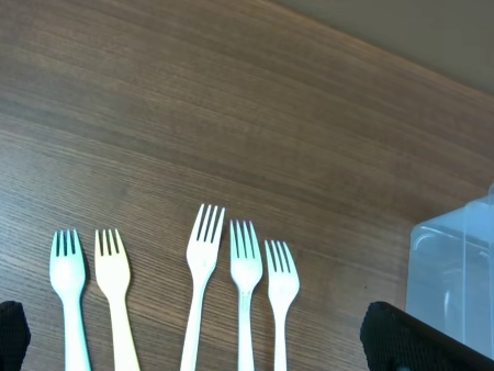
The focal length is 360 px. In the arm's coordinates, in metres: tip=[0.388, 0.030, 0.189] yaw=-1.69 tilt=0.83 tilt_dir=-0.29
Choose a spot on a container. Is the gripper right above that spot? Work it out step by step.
Container: at (479, 247)
Going straight down, the gripper lands at: (148, 322)
Error right in the picture ≈ 0.245 m
Error up in the picture ≈ 0.056 m
Picture right, in the arm's axes = (cos(yaw), sin(yaw)) = (cos(-1.69), sin(-1.69)) = (-0.119, -0.993)
Picture up, in the arm's axes = (-sin(yaw), cos(yaw)) = (0.993, -0.119)
Move = error right × picture right + error up × picture up = 0.245 × (-0.119, -0.993) + 0.056 × (0.993, -0.119) = (0.026, -0.250) m
New position = tip + move = (0.388, 0.030) + (0.026, -0.250) = (0.414, -0.220) m
Distance to move = √(0.026² + (-0.250)²) = 0.251 m
Lined up (within 0.02 m)? 0.251 ≥ 0.02, so no
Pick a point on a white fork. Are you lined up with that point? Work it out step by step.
White fork: at (203, 245)
Going straight down, the gripper lands at: (148, 322)
Error right in the picture ≈ 0.043 m
Error up in the picture ≈ 0.063 m
Picture right, in the arm's axes = (cos(yaw), sin(yaw)) = (cos(-1.69), sin(-1.69)) = (-0.119, -0.993)
Picture up, in the arm's axes = (-sin(yaw), cos(yaw)) = (0.993, -0.119)
Move = error right × picture right + error up × picture up = 0.043 × (-0.119, -0.993) + 0.063 × (0.993, -0.119) = (0.057, -0.050) m
New position = tip + move = (0.388, 0.030) + (0.057, -0.050) = (0.445, -0.020) m
Distance to move = √(0.057² + (-0.050)²) = 0.076 m
Lined up (within 0.02 m)? 0.076 ≥ 0.02, so no
